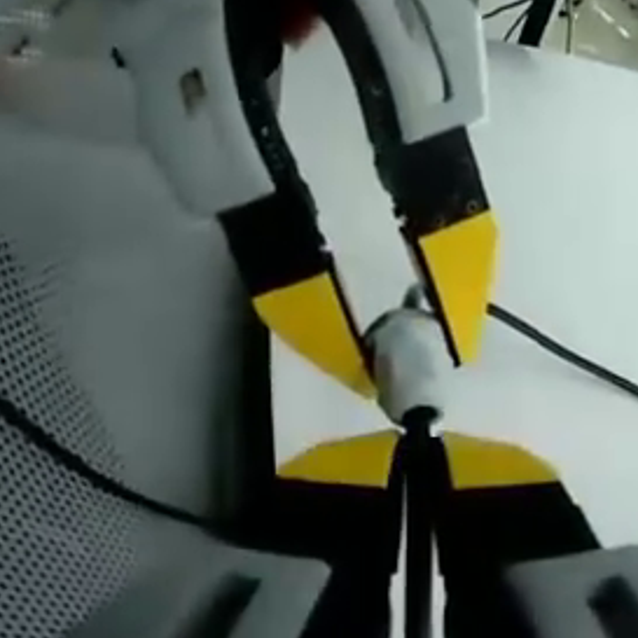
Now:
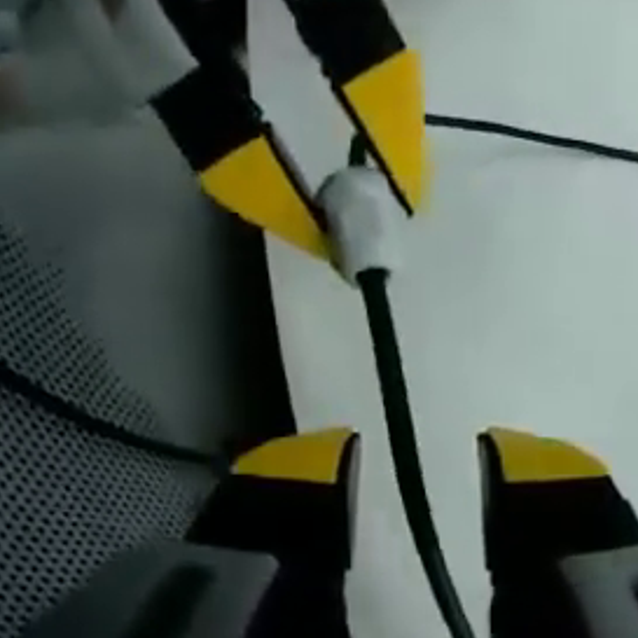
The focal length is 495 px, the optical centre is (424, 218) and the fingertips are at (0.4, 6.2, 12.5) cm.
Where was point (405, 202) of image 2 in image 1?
[455, 353]
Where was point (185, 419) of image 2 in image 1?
[159, 465]
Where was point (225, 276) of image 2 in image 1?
[215, 332]
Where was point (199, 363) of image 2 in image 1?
[180, 414]
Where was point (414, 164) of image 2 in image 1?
[473, 328]
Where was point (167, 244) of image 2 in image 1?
[162, 280]
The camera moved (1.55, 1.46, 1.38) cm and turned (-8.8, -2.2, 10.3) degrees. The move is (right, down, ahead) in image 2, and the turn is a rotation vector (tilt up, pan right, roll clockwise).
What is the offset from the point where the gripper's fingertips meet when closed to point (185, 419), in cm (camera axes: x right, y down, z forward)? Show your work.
Match in image 1: (159, 465)
Lens distortion: too large to triangulate
Estimated depth ≈ 19.3 cm
Right of the camera ≈ -10.9 cm
Down from the camera ≈ 9.2 cm
From the fingertips = (right, down, depth) − fingertips = (-10.9, 9.2, 19.3) − (0.4, 6.2, 12.5) = (-11.3, 3.0, 6.8) cm
Between the fingers? no
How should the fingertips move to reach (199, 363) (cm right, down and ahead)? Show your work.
Match in image 1: (180, 414)
Lens distortion: large, but it has little effect on this depth
With the camera's turn undone = (180, 414) rotated by (8.8, 2.2, -10.3) degrees = (245, 364)
Disparity in x = 245 − 199 = 46 px
Pixels from centre = 245 − 424 = -179 px
Depth = (focal length × move right − pixels from centre × move ahead) / disparity = (495 × 1.55 − (-179) × 1.38) / 46 = (767.25 − (-247.02)) / 46 = 1014.27 / 46 = 22.0 cm
Right of the camera ≈ -11.2 cm
Down from the camera ≈ 7.2 cm
From the fingertips = (right, down, depth) − fingertips = (-11.2, 7.2, 22.0) − (0.4, 6.2, 12.5) = (-11.6, 1.0, 9.5) cm
Between the fingers? no
